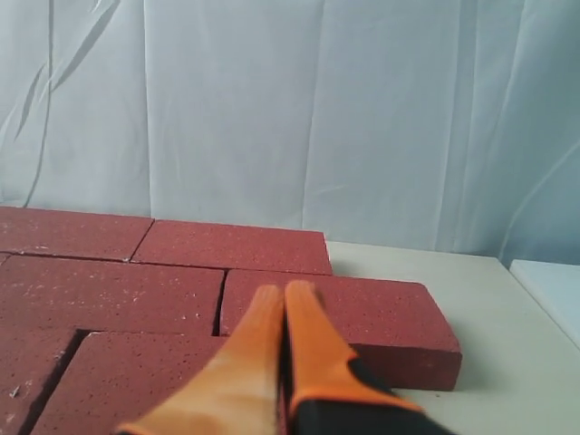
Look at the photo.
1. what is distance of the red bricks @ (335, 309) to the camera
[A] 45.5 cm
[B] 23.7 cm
A
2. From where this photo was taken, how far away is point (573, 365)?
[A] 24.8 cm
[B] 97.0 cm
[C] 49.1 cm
C
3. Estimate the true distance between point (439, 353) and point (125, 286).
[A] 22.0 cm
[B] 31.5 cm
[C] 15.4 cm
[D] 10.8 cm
B
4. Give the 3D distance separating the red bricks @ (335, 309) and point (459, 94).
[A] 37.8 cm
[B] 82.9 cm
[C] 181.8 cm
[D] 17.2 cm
A
